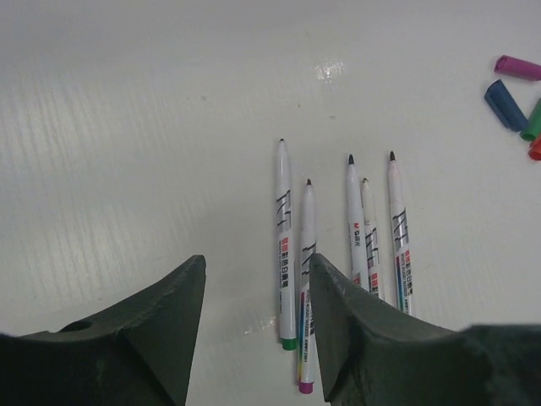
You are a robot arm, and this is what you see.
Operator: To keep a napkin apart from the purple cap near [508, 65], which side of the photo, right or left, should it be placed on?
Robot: left
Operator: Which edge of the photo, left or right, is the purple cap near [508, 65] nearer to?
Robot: right
